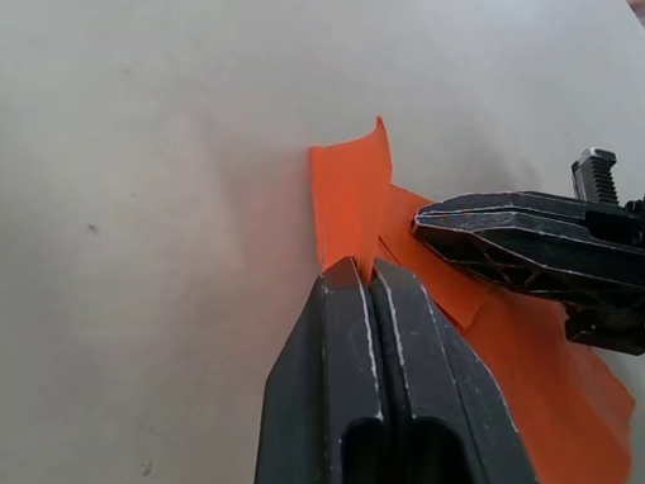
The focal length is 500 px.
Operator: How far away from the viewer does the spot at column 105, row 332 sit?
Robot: 4.4 in
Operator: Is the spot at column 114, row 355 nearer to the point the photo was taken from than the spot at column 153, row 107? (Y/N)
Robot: Y
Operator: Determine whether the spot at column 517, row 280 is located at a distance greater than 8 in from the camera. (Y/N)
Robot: N
